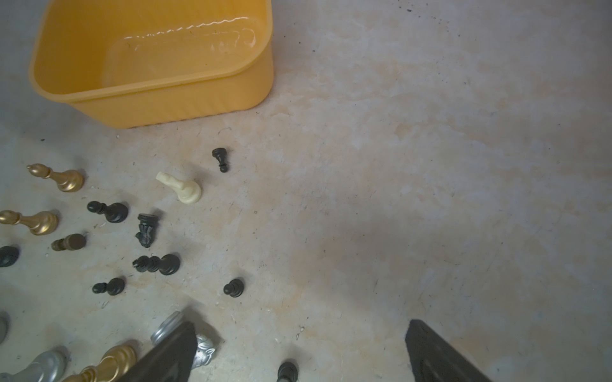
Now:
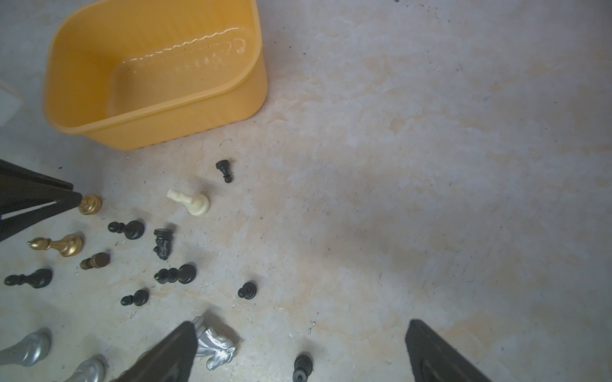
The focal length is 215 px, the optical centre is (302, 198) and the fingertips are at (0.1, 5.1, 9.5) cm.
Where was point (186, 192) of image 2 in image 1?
[177, 177]
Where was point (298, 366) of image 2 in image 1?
[282, 374]
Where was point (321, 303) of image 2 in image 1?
[312, 307]
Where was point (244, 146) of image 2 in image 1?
[244, 136]
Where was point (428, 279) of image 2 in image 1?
[425, 291]
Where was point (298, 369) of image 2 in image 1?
[282, 377]
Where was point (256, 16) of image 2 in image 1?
[268, 4]
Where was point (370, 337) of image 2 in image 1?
[361, 347]
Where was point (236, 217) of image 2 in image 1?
[229, 209]
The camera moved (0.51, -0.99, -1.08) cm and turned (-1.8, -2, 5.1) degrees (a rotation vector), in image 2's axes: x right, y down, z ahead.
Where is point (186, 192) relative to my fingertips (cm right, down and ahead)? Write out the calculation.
In image 1: (177, 177)
Lens distortion: small, but non-square pixels can throw off triangulation
Depth ≈ 25.7 cm
Right of the camera = (x - centre x) * depth / focal length = (186 - 302) * 25.7 / 215 = -13.9 cm
Down from the camera = (y - centre y) * depth / focal length = (192 - 198) * 25.7 / 215 = -0.7 cm
Offset = (right, down, depth) - fingertips = (-13.9, -0.7, 25.7) - (0.1, 5.1, 9.5) = (-14.0, -5.8, 16.2) cm
Is that point where the fingertips would close? no
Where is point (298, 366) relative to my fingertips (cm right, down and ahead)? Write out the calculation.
In image 1: (282, 374)
Lens distortion: small
With the camera's turn undone = (282, 374) rotated by (1.8, 2, -5.1) degrees = (305, 363)
Shift in x = 305 - 298 = 7 px, too small to triangulate
Depth ≈ 19.6 cm
Right of the camera ≈ -0.4 cm
Down from the camera ≈ 14.3 cm
Offset = (right, down, depth) - fingertips = (-0.4, 14.3, 19.6) - (0.1, 5.1, 9.5) = (-0.5, 9.2, 10.1) cm
Is that point where the fingertips would close? no
